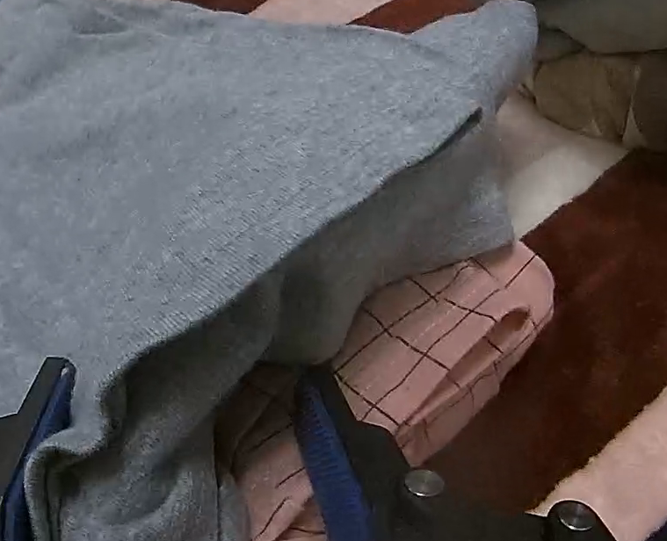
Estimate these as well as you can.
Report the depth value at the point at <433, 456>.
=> 15.2 cm
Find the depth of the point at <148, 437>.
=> 8.7 cm
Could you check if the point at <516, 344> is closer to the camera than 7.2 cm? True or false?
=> False
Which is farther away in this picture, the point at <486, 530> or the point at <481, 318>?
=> The point at <481, 318>
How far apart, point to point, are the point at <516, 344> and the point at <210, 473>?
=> 8.5 cm
